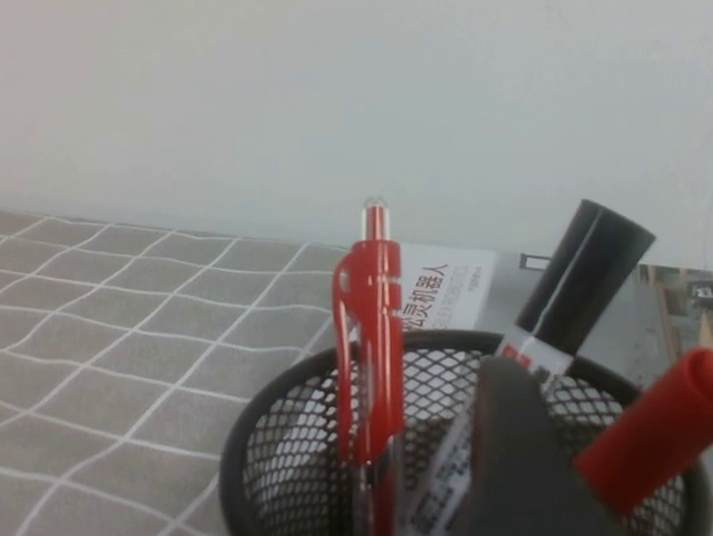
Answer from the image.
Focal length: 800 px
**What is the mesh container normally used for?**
Holding pens and markers

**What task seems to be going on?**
Picking or placing a pen

**Can you tell how far the surface at (133, 163) is from the camera? Answer in a sentence.**
The surface at (133, 163) appears at a camera distance of 536mm.

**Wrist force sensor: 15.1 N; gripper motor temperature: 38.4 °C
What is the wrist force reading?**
15.1 N

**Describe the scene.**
A black mesh holder contains a red pen and a marker with a black cap, with a blurry red-ended object at the right. Behind it are a grey surface with a white grid pattern, some printed material with Chinese text, and a plain pale wall.

**Depth to the red clip pen at (366, 340), please. Answer in a sentence.**
The red clip pen at (366, 340) has a depth from the camera of 185mm.

